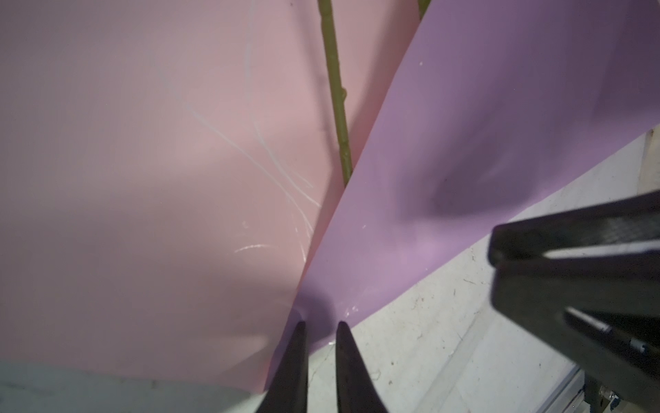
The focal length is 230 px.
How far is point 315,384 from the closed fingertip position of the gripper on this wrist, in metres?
0.028

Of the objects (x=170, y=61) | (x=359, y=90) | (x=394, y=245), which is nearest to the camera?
(x=170, y=61)

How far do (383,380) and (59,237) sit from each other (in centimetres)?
14.2

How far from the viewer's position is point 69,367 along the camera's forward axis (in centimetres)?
6.8

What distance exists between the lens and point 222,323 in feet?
0.278

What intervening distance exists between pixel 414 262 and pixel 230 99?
105mm

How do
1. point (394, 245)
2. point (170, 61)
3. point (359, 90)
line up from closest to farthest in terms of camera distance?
1. point (170, 61)
2. point (359, 90)
3. point (394, 245)

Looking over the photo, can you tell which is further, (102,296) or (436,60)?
(436,60)

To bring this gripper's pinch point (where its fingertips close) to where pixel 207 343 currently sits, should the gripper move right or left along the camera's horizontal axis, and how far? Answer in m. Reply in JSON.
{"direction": "left", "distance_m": 0.041}

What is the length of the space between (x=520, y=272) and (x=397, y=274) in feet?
0.181

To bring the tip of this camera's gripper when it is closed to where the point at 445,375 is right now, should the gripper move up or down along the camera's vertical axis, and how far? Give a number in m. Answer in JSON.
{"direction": "down", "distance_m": 0.048}

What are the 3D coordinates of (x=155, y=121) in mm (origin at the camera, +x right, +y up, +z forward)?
(-49, 22, 67)

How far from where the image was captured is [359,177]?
0.095 metres

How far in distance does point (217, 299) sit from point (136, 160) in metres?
0.049

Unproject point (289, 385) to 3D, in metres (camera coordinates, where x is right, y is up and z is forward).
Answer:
(-0.010, -0.047, 0.064)

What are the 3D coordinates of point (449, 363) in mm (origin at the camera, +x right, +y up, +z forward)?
(77, -92, 143)

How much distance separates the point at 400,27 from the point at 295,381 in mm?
120

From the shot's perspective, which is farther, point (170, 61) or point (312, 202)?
point (312, 202)

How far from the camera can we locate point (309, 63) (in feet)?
0.264

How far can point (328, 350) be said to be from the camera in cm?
10.5

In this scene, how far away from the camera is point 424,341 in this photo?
0.131 metres

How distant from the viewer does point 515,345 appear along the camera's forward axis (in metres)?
0.174

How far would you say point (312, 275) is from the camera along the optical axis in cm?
9.5

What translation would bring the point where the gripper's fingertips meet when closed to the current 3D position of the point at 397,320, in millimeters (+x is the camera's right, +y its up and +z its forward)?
(39, -6, 26)

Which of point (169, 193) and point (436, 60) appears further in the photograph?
point (436, 60)

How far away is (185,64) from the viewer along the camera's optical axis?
0.067 metres

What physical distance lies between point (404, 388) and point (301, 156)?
0.432ft
